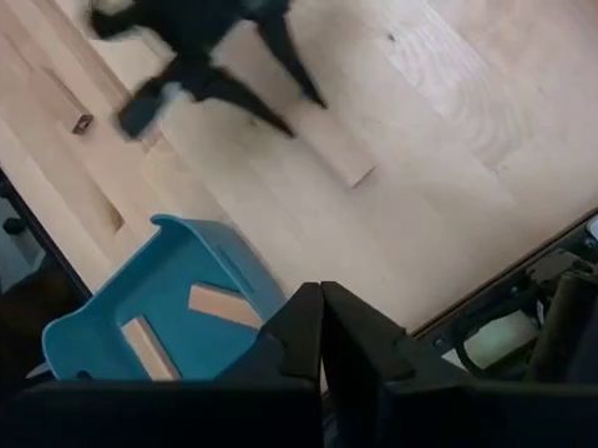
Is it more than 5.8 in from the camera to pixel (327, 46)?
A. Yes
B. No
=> A
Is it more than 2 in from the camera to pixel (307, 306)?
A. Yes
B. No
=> A
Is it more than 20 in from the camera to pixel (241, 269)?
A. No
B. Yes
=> A
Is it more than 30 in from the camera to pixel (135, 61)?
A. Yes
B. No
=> B
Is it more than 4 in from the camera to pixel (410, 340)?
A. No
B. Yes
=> A
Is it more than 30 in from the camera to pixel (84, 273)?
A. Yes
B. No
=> B
